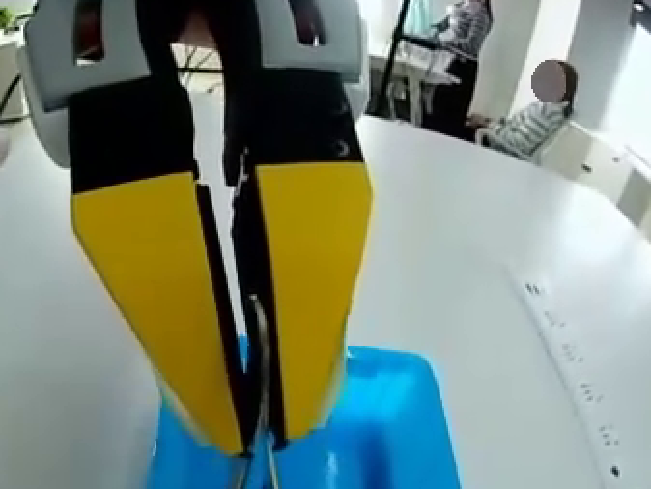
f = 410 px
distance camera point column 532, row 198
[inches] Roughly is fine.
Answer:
Estimated at 25 inches.
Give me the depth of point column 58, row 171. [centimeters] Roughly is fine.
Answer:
38 centimeters.
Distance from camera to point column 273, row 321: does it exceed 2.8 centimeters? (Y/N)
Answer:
Y
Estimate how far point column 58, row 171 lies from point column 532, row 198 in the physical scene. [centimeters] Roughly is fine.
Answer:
~68 centimeters
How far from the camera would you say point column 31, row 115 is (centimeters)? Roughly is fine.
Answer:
It's 6 centimeters away.
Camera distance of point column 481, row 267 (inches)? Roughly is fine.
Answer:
Depth: 15 inches.
